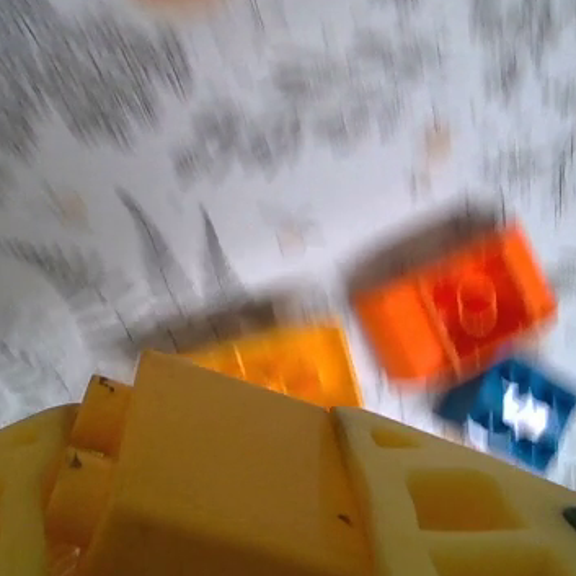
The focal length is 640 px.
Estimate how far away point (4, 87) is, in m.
0.21
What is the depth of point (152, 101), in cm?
21.2
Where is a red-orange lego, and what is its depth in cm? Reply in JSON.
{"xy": [441, 323], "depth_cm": 19.4}
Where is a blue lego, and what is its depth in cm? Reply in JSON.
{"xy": [524, 410], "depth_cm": 19.8}
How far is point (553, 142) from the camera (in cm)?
22.9
